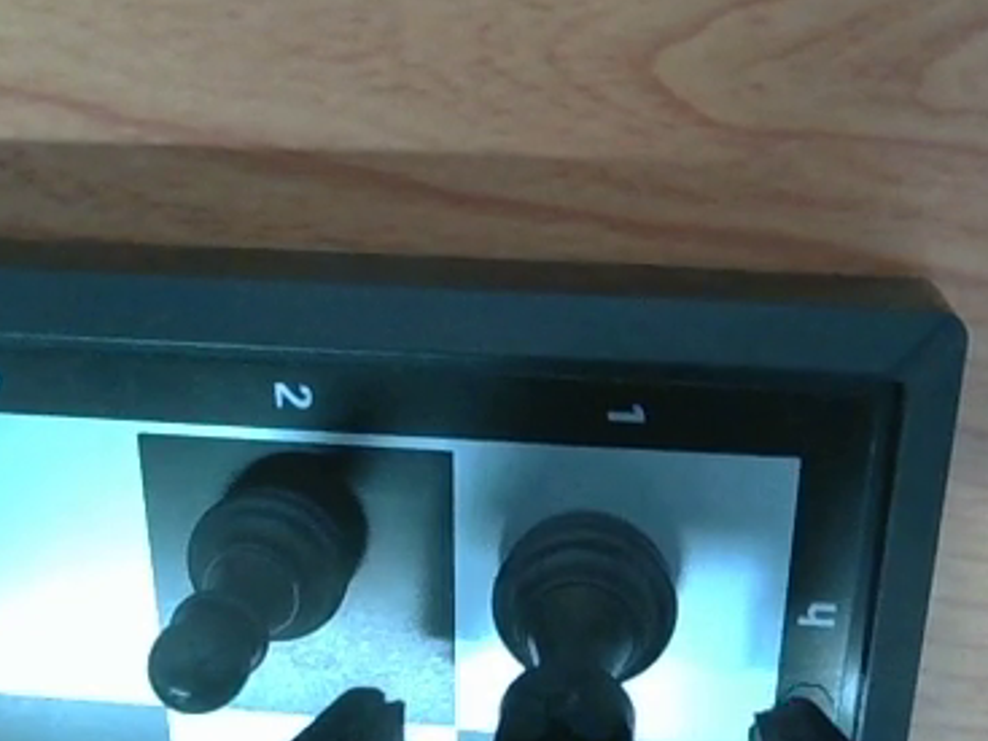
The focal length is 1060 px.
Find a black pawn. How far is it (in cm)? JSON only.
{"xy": [278, 551], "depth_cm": 9.8}
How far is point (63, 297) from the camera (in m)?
0.100
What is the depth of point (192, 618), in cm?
8.8
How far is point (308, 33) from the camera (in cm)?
10.6
